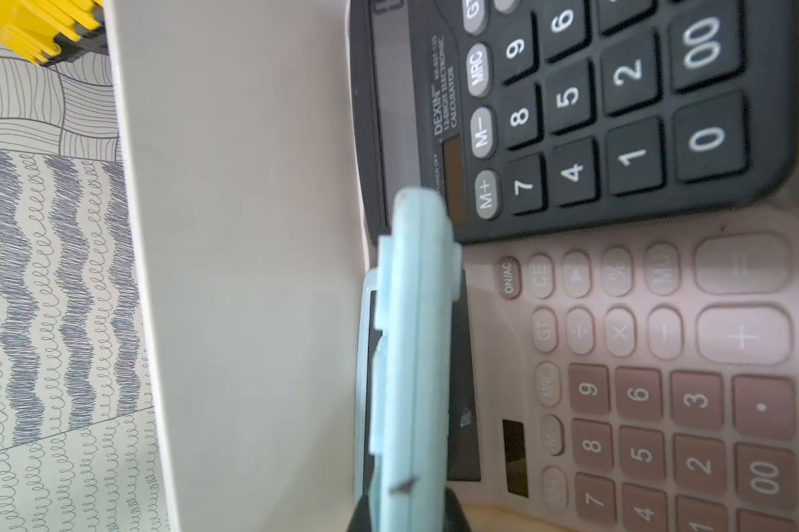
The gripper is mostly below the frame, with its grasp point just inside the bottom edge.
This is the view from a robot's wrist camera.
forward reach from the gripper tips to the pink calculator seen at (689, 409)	4.1 cm
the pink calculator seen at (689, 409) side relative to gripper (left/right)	Right
